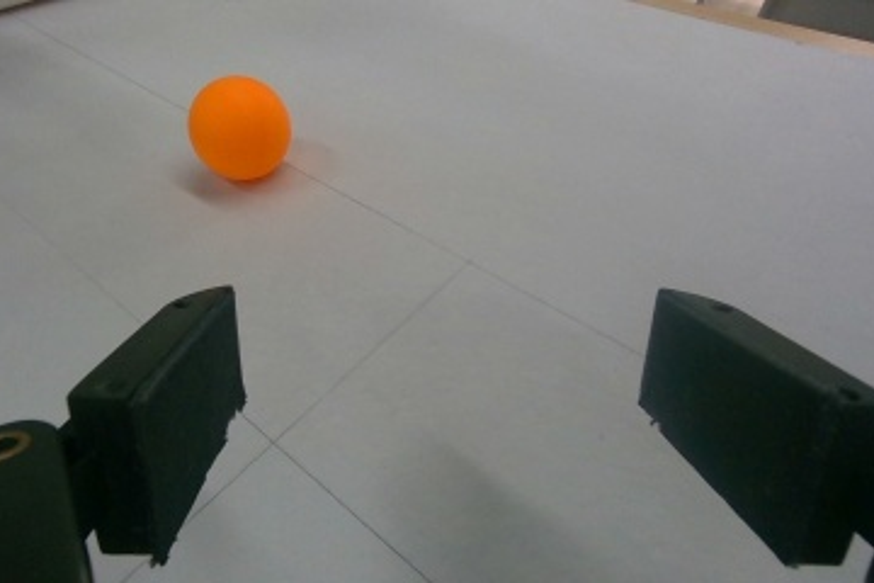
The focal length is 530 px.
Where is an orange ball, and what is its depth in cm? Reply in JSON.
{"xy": [241, 132], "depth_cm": 19.8}
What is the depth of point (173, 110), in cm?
26.4
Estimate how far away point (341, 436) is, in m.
0.143
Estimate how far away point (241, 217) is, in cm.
20.6
